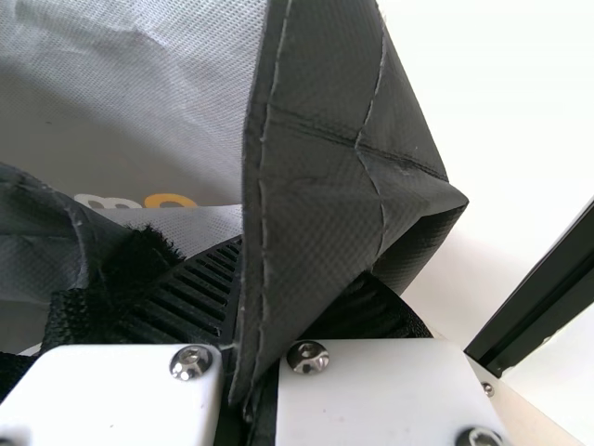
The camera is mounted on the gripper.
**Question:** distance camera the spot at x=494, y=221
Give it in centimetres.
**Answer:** 28.5 centimetres

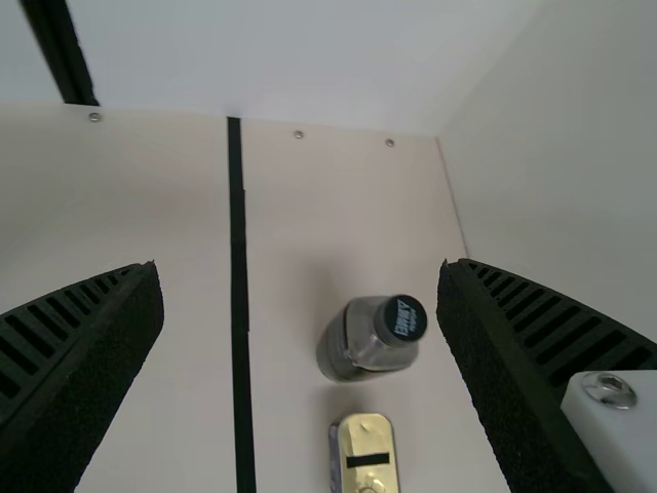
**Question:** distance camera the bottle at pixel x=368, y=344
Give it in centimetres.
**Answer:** 33.1 centimetres

